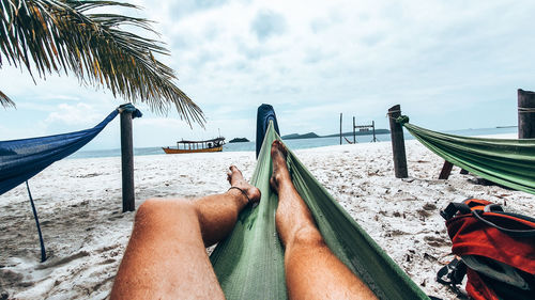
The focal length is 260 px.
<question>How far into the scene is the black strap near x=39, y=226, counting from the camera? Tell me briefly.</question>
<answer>Maybe 2.15 m.</answer>
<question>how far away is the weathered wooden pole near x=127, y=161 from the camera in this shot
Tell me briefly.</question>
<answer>That's 3.12 m.</answer>
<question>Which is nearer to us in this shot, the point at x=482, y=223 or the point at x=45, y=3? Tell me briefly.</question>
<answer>The point at x=482, y=223, I think.</answer>
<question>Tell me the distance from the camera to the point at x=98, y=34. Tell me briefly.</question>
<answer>Roughly 2.87 m.</answer>
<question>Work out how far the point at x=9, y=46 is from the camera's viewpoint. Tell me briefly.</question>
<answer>Estimated at 2.45 m.</answer>
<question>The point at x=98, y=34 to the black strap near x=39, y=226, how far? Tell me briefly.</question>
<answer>Somewhere around 2.05 m.</answer>
